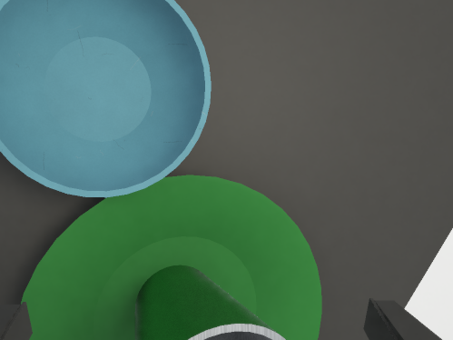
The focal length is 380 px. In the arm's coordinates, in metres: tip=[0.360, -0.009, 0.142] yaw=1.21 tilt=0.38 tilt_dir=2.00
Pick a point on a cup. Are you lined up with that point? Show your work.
Cup: at (198, 315)
Going straight down, the gripper lands at: (153, 233)
Offset right in the picture ≈ 0.006 m
Offset up in the picture ≈ -0.014 m
Picture right, in the arm's axes = (cos(yaw), sin(yaw)) = (cos(1.21), sin(1.21)) = (0.353, 0.936)
Picture up, in the arm's axes = (-sin(yaw), cos(yaw)) = (-0.936, 0.353)
Move = offset right × picture right + offset up × picture up = 0.006 × (0.353, 0.936) + (-0.014) × (-0.936, 0.353) = (0.015, 0.001) m
New position = tip + move = (0.360, -0.009) + (0.015, 0.001) = (0.375, -0.008) m
Distance to move = √(0.015² + 0.001²) = 0.015 m
Lined up (within 0.02 m)? 0.015 < 0.02, so yes
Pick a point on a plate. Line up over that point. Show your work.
Plate: at (147, 242)
Going straight down, the gripper lands at: (153, 233)
Offset right in the picture ≈ -0.003 m
Offset up in the picture ≈ -0.006 m
Picture right, in the arm's axes = (cos(yaw), sin(yaw)) = (cos(1.21), sin(1.21)) = (0.353, 0.936)
Picture up, in the arm's axes = (-sin(yaw), cos(yaw)) = (-0.936, 0.353)
Move = offset right × picture right + offset up × picture up = -0.003 × (0.353, 0.936) + (-0.006) × (-0.936, 0.353) = (0.005, -0.005) m
New position = tip + move = (0.360, -0.009) + (0.005, -0.005) = (0.365, -0.014) m
Distance to move = √(0.005² + (-0.005)²) = 0.007 m
Lined up already (within 0.02 m)? 0.007 < 0.02, so yes
